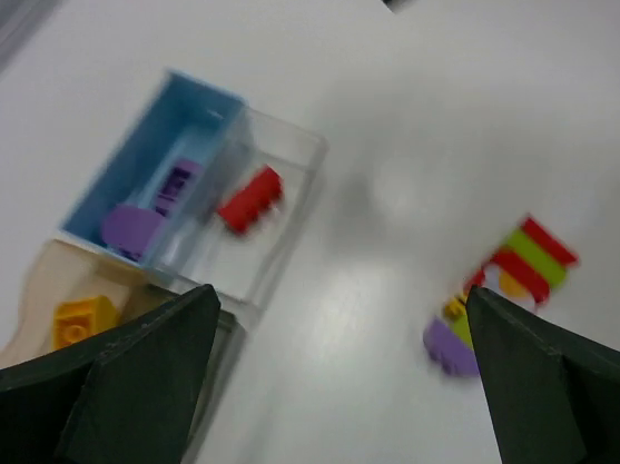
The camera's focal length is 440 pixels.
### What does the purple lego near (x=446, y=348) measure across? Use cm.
Just about 2.9 cm.

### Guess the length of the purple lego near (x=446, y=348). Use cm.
About 5.2 cm, I think.

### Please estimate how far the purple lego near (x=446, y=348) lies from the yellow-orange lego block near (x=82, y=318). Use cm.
The distance is about 29.4 cm.

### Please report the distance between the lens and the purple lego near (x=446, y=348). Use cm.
Its depth is about 36.6 cm.

